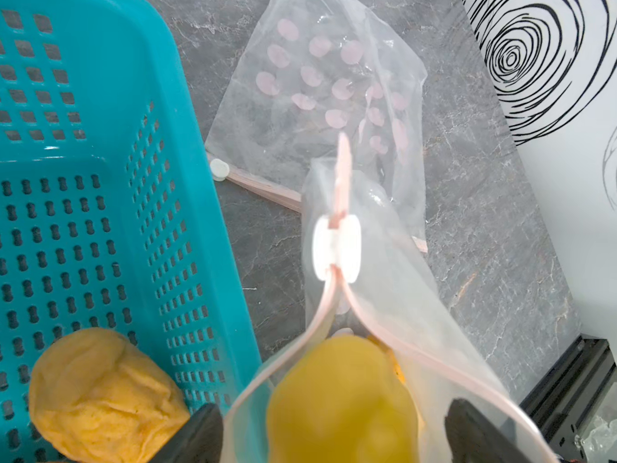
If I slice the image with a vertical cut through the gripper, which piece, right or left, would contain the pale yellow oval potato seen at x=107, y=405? Left.
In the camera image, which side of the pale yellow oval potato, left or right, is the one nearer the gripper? Right.
